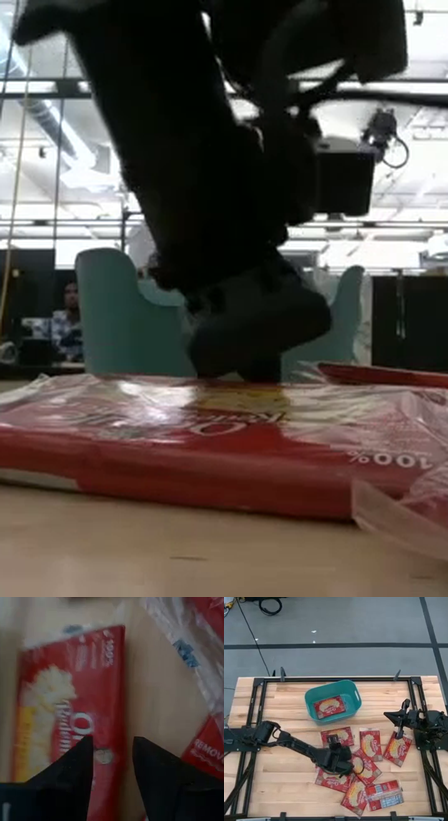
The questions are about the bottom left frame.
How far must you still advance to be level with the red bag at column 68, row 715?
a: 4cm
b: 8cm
a
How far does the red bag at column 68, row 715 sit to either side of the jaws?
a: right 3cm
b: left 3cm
b
